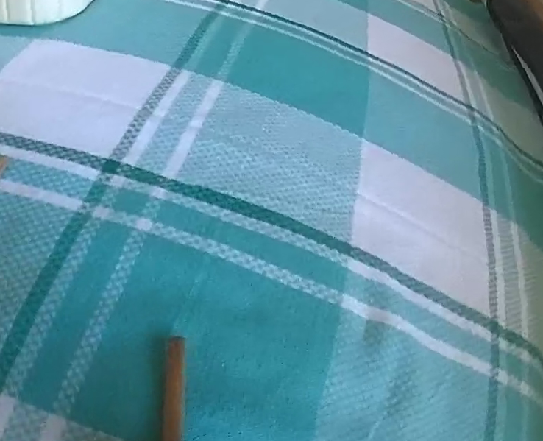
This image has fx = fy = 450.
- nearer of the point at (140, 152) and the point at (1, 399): the point at (1, 399)
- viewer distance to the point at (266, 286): 0.158 m
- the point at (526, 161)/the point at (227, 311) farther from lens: the point at (526, 161)
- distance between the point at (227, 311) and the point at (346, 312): 0.045 m
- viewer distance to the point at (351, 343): 0.156 m
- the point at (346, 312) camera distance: 0.163 m
